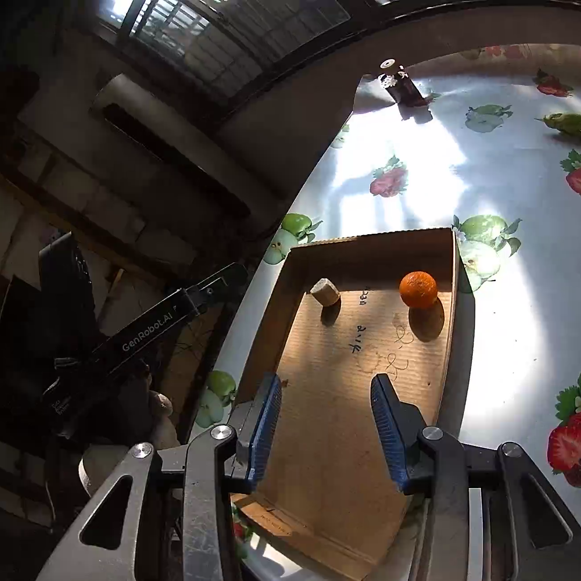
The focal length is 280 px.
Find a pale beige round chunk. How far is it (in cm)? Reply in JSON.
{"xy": [324, 291], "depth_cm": 28.4}
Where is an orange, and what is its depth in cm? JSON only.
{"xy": [418, 287], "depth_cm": 21.4}
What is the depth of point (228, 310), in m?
1.80
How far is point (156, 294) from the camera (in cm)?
176.7
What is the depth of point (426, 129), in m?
0.34
